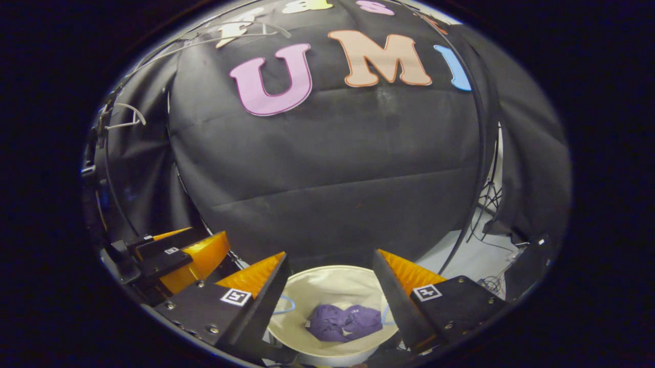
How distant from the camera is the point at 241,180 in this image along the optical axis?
1.619 ft

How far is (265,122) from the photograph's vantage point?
0.440 meters

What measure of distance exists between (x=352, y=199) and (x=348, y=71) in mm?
478

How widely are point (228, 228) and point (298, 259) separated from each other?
32.5 cm

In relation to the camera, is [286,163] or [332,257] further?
[332,257]

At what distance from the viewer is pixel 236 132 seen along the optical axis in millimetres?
442

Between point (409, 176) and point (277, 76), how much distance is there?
0.583 m

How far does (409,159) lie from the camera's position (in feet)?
1.620

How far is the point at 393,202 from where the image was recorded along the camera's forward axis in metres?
0.547

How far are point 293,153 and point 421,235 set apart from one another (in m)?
0.661

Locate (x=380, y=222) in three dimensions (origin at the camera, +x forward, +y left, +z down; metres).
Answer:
(0.575, -0.194, 0.147)

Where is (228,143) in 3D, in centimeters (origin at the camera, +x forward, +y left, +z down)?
(45.2, 32.8, -16.7)

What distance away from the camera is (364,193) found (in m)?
0.530

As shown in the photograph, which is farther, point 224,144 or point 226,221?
point 226,221

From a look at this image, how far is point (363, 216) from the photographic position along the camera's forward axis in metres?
0.560

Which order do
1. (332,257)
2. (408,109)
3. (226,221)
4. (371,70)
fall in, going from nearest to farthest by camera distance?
1. (371,70)
2. (408,109)
3. (226,221)
4. (332,257)

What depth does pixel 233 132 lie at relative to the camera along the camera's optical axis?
17.38 inches
